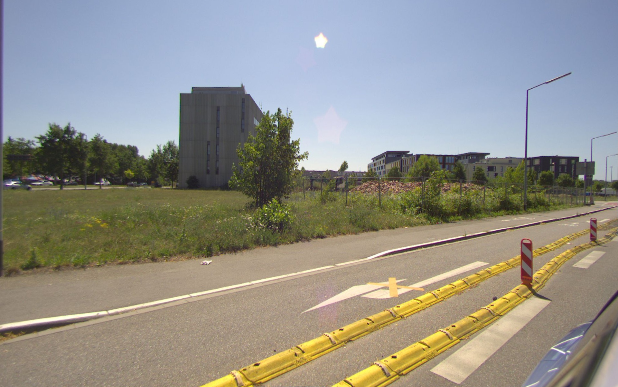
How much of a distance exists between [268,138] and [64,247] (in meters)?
11.0

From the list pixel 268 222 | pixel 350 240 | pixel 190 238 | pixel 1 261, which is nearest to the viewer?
pixel 1 261

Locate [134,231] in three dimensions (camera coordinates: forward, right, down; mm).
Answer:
(8709, -4638, 1081)

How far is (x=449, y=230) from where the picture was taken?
1144cm

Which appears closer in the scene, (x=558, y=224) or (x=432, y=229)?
(x=432, y=229)

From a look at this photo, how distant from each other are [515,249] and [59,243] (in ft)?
35.1

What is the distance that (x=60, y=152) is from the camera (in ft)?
163

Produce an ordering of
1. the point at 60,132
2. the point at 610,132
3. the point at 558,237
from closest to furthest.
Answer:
the point at 558,237 → the point at 610,132 → the point at 60,132

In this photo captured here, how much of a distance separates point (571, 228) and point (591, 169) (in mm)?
31172

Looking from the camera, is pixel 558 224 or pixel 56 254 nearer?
pixel 56 254

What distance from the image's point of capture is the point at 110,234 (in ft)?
24.2

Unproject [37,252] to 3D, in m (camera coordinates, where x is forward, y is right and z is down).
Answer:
(5.55, -4.65, 1.05)

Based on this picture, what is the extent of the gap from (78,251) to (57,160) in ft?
187

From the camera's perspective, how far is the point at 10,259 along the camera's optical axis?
5178 mm

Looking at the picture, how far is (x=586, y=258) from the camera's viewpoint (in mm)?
7156

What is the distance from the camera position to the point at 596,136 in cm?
4094

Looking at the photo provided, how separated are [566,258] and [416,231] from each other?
14.0 feet

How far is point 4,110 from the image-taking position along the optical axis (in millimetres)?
4842

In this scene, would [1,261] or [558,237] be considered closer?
[1,261]

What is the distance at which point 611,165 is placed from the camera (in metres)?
60.7

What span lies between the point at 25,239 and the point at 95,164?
61754 mm

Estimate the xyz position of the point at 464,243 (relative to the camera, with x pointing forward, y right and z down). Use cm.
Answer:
(927, 463, 148)

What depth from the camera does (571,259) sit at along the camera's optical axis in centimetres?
715
